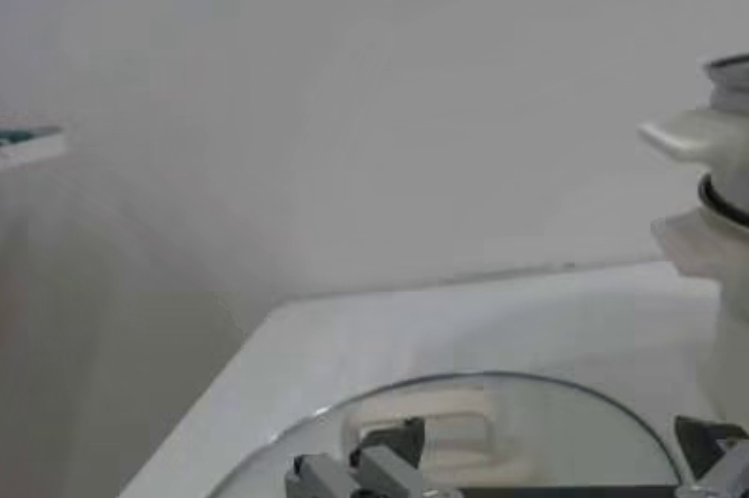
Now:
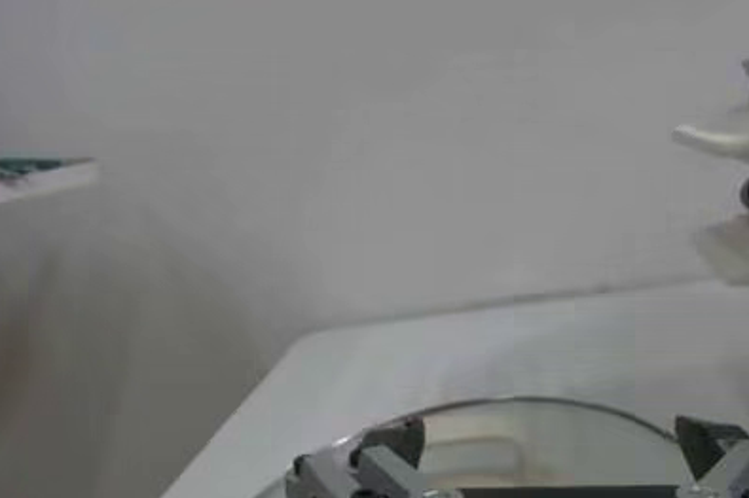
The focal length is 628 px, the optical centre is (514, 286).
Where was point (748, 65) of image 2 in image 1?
[708, 68]
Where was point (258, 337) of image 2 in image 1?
[232, 308]
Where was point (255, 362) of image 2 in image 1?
[228, 332]
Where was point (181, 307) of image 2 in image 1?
[153, 277]
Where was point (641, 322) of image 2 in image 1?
[606, 301]
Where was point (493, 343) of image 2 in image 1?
[465, 319]
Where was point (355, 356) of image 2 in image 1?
[329, 329]
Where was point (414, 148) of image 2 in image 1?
[389, 126]
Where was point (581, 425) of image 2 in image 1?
[547, 399]
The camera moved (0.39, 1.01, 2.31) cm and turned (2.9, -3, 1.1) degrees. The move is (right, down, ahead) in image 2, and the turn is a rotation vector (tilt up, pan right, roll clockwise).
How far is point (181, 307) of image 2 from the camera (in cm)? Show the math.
In image 1: (153, 277)
Lens distortion: small
Corrected for the turn = (153, 277) rotated by (-2.9, 3, -1.1) degrees = (195, 315)
Parallax in x = 195 − 181 = 14 px
Pixels from centre = 195 − 514 = -319 px
Depth = (focal length × move right − pixels from centre × move ahead) ÷ parallax = (628 × 0.39 − (-319) × 2.31) ÷ 14 = (244.92 − (-736.89)) ÷ 14 = 981.81 ÷ 14 = 70.1 cm
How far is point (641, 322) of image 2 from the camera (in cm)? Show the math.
In image 1: (606, 301)
Lens distortion: small
Corrected for the turn = (606, 301) rotated by (-2.9, 3, -1.1) degrees = (641, 331)
Parallax in y = 331 − 322 = 9 px, too small to triangulate
Estimated depth ≈ 58.0 cm
